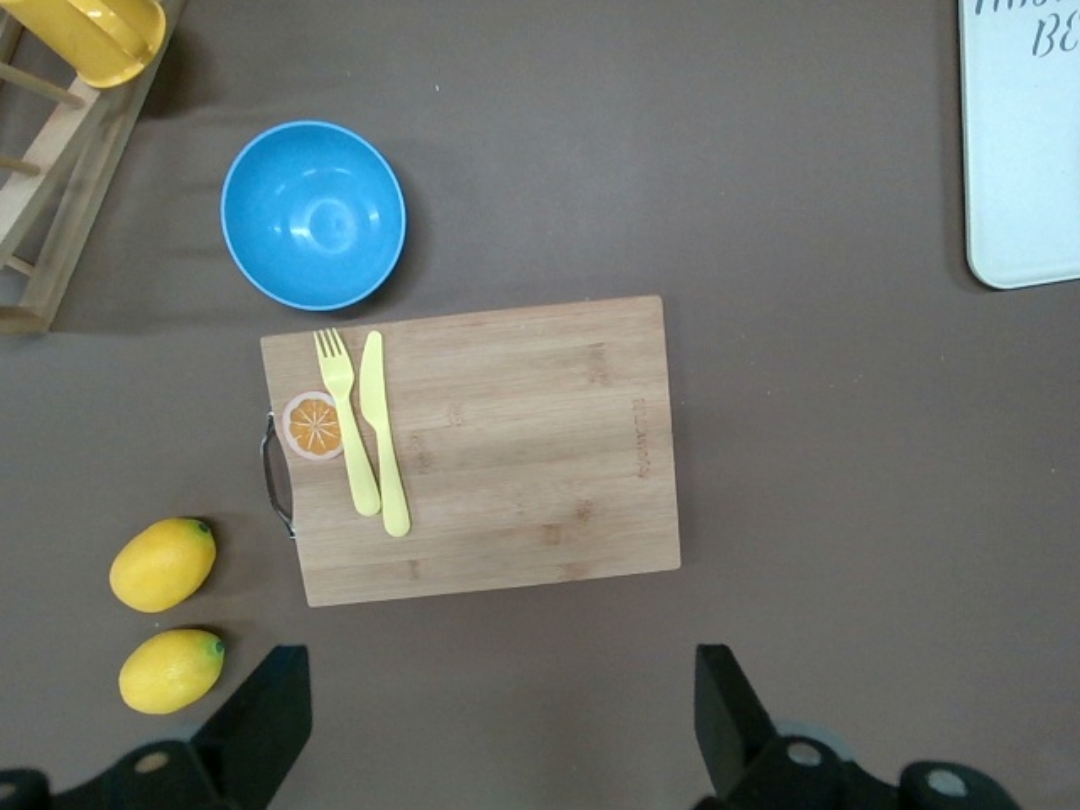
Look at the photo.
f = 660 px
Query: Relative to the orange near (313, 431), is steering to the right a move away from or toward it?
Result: Away from.
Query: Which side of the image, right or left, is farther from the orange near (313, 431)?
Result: Right.
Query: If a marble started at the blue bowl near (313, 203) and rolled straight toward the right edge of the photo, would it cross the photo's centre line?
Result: Yes.
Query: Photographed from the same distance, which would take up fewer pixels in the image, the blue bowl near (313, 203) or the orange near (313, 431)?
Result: The orange.
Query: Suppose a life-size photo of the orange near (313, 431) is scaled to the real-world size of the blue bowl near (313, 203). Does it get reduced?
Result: No.
